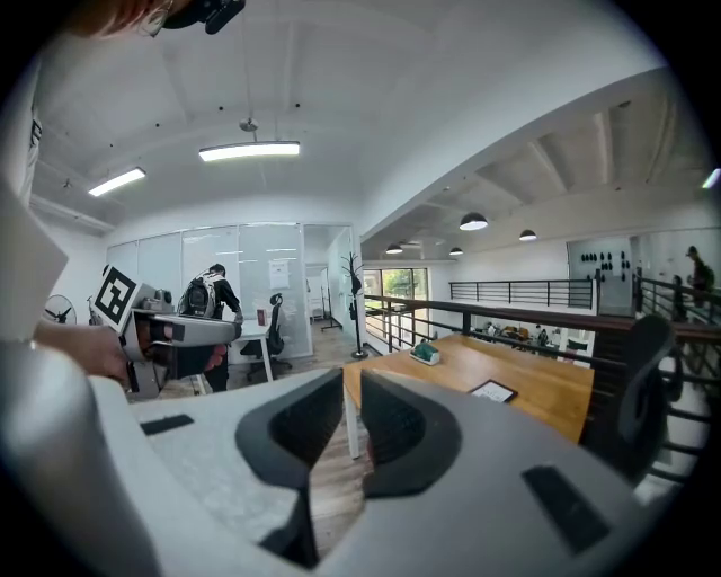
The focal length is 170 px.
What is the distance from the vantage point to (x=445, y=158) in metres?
1.193

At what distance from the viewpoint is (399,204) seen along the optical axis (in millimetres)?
1974

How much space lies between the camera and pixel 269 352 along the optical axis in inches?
83.27

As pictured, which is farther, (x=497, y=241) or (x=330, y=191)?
(x=497, y=241)

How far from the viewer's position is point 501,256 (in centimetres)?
532.3

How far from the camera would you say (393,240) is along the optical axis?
6454 millimetres

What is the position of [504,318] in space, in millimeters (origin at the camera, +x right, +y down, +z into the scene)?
(1091, 216, 972)

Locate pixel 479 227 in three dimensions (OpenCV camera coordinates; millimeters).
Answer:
(2405, -1153, 2673)

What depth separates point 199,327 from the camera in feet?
0.515

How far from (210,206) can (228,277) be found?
131.7 centimetres

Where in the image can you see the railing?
[493, 308]

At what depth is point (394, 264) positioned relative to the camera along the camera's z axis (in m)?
6.676

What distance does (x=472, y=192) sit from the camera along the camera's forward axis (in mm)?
3795

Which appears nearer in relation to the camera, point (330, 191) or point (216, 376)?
point (216, 376)

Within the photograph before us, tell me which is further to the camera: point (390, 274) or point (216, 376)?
point (390, 274)

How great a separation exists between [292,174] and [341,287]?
2.601m

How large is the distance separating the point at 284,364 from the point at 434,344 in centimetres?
231.5

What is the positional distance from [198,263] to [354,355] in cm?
307.1
